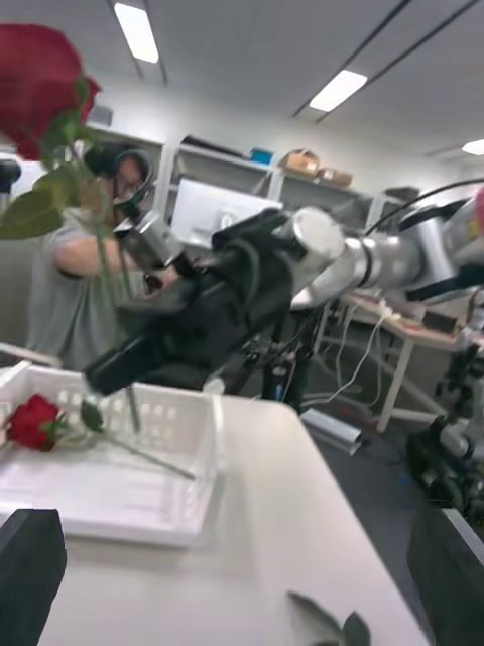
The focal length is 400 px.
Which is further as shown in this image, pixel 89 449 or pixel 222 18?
pixel 222 18

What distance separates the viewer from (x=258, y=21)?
3305 millimetres

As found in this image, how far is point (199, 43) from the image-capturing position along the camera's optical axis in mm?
3821

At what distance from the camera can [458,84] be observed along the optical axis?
3.58 m

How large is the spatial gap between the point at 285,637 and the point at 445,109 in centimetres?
493.3

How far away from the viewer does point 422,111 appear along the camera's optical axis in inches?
166.45

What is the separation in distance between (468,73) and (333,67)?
117.1 centimetres

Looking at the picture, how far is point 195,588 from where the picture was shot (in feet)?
1.58

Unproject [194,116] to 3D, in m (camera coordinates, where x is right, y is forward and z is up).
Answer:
(-0.569, 4.898, 2.577)

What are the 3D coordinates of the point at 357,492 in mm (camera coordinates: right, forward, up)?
(613, 2049, -880)

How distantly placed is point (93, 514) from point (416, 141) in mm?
5745

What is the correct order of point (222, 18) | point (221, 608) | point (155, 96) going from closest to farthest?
point (221, 608) < point (222, 18) < point (155, 96)

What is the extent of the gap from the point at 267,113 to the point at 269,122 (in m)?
0.11

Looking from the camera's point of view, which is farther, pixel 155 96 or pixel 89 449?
pixel 155 96

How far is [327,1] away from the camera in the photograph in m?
2.90

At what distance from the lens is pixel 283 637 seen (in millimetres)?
449

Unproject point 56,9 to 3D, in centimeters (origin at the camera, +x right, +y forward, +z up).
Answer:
(-168.8, 361.4, 290.0)

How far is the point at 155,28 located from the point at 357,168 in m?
2.95

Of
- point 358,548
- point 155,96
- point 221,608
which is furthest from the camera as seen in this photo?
point 155,96

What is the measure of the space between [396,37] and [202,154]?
2.51 m

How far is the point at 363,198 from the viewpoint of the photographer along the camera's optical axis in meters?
5.26

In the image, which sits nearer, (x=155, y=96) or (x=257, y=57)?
(x=257, y=57)

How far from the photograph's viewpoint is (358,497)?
201.3cm
